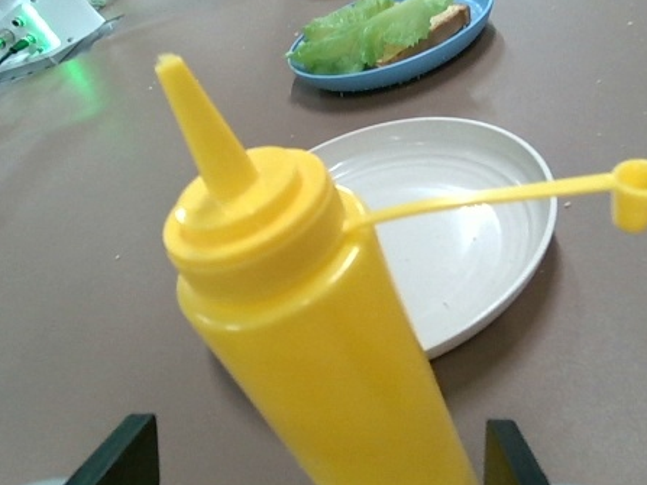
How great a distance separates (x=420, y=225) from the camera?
0.318 m

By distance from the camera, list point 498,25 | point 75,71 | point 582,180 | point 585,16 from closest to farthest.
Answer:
1. point 582,180
2. point 585,16
3. point 498,25
4. point 75,71

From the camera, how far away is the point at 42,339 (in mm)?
379

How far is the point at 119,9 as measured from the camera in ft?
3.787

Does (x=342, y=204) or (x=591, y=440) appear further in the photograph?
(x=591, y=440)

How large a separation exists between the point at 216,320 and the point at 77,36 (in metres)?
1.075

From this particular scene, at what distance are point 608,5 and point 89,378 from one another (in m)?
0.475

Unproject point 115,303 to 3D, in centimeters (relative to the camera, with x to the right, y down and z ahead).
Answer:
(-13.7, 4.0, 38.0)

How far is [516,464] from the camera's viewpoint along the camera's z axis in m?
0.121

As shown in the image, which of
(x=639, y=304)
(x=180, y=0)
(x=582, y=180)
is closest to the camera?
(x=582, y=180)

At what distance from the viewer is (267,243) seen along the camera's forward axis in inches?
4.06

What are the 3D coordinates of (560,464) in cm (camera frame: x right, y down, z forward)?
(8.6, 8.1, 19.9)

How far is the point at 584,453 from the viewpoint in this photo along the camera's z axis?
19.9cm

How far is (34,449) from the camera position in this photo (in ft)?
1.007

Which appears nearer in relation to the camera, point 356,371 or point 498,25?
point 356,371

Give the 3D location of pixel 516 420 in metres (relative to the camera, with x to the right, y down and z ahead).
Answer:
(0.076, 0.071, 0.218)

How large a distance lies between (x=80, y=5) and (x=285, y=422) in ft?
3.596

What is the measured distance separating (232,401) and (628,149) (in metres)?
0.257

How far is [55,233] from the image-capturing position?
1.600 ft

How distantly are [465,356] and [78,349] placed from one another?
0.788 feet

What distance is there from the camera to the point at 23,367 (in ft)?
1.195

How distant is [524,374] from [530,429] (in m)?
0.025

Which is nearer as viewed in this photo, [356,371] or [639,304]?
[356,371]
